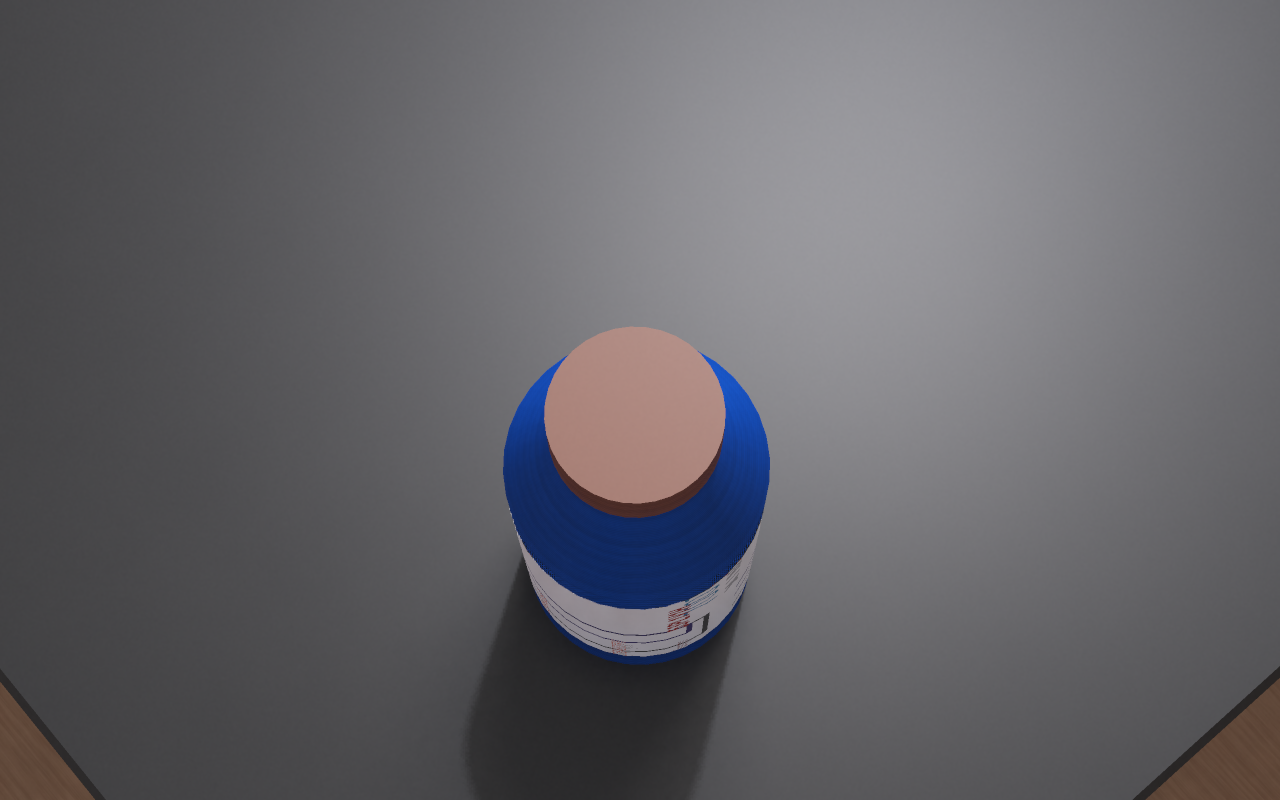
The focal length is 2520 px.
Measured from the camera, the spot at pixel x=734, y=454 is 44 cm away.
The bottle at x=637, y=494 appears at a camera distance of 41 cm.
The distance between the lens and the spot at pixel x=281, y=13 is 58 cm.
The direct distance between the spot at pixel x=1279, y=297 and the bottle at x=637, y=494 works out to 21 cm.
